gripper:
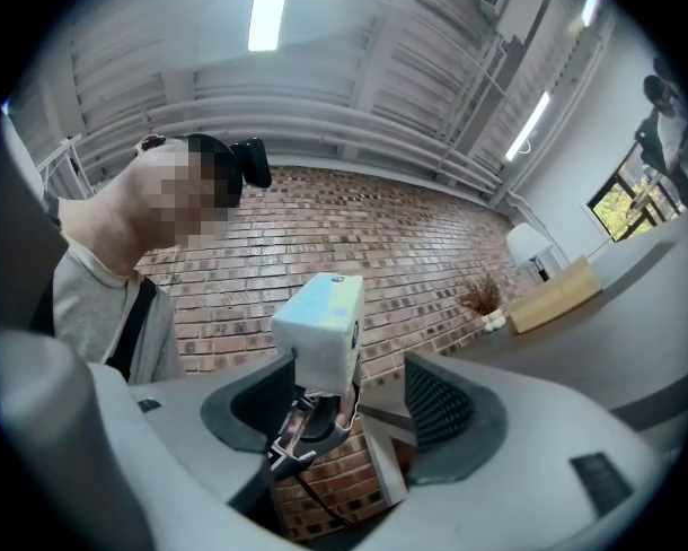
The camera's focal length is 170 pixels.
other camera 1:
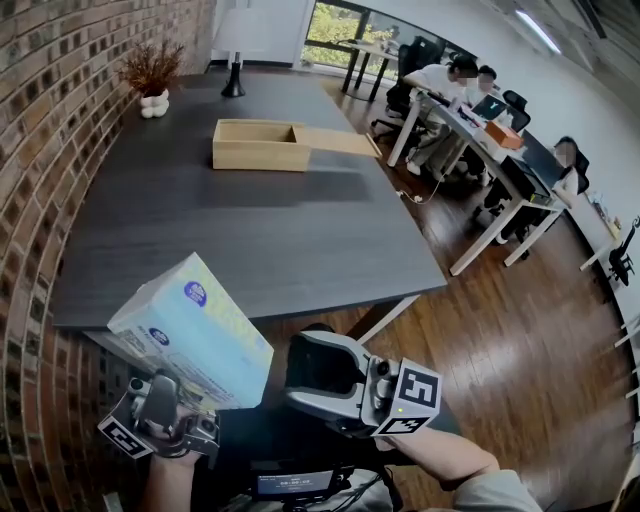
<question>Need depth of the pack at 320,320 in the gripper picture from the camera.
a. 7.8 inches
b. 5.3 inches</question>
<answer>b.</answer>
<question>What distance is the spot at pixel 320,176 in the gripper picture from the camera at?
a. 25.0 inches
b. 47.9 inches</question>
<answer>b.</answer>
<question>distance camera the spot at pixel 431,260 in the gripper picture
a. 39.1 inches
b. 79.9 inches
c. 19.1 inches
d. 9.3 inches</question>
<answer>a.</answer>
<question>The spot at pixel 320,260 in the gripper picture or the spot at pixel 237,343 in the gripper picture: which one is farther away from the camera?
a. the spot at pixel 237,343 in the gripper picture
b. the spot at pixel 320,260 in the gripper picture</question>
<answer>b.</answer>
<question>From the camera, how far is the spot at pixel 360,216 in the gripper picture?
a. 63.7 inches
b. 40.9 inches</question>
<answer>b.</answer>
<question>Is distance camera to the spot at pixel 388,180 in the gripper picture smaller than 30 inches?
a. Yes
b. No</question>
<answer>b.</answer>
